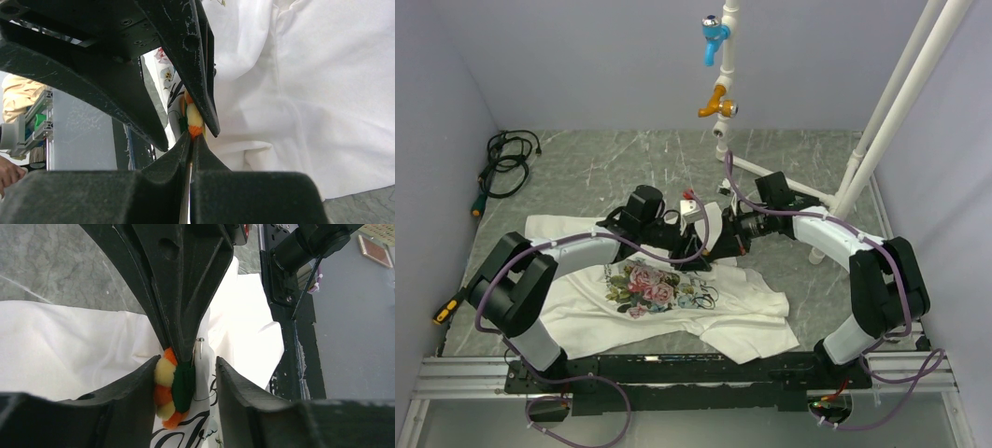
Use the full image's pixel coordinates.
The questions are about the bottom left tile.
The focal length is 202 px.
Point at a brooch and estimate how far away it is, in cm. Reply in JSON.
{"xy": [173, 387], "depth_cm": 12.6}
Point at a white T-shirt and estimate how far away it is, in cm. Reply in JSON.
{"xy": [69, 345], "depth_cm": 21.5}
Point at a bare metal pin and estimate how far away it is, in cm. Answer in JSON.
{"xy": [200, 348], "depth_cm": 14.3}
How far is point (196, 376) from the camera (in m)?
0.141
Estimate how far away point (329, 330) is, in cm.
40.9
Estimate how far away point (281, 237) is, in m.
0.432
